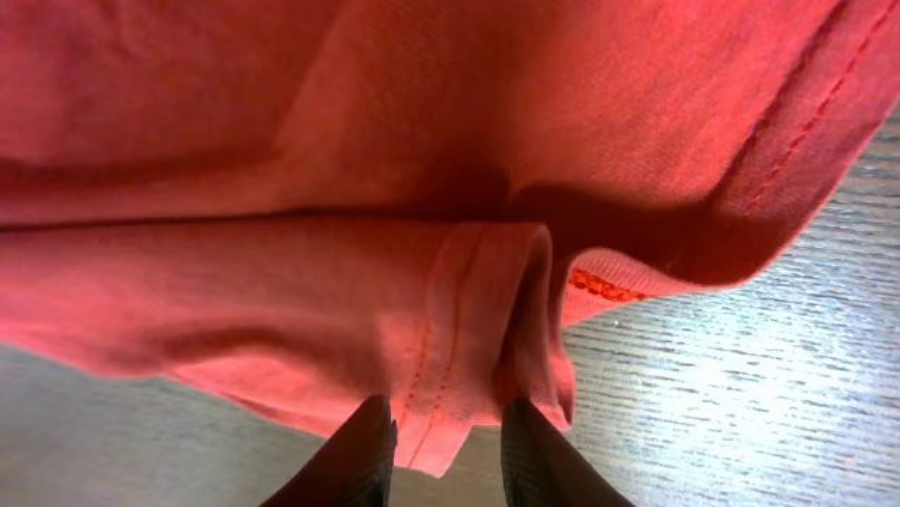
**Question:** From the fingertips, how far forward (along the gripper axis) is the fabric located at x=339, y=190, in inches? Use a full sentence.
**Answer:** Only counting the approach direction, the fabric located at x=339, y=190 is forward of the fingertip plane by 0.8 in.

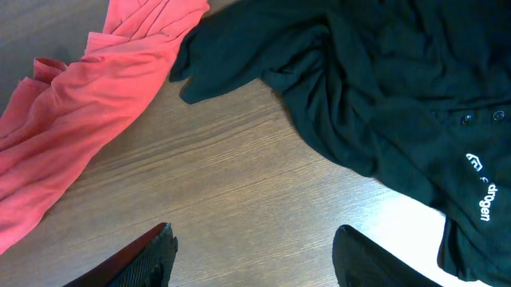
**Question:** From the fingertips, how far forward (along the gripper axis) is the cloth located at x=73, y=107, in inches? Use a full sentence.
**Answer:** Only counting the approach direction, the cloth located at x=73, y=107 is forward of the fingertip plane by 10.2 in.

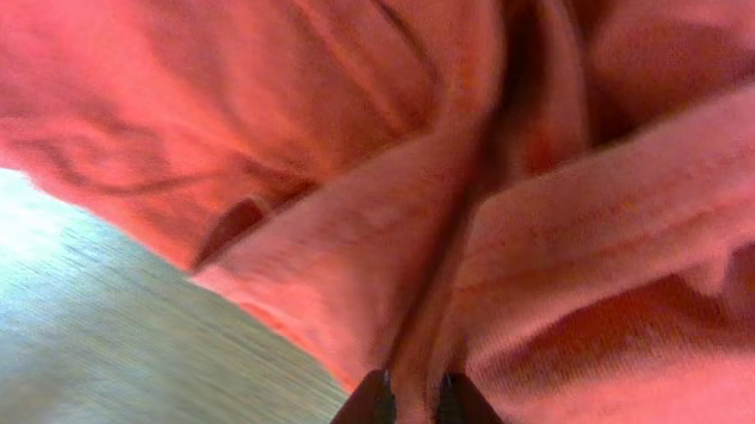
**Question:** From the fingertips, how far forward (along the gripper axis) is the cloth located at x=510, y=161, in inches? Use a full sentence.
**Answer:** Only counting the approach direction, the cloth located at x=510, y=161 is forward of the fingertip plane by 1.6 in.

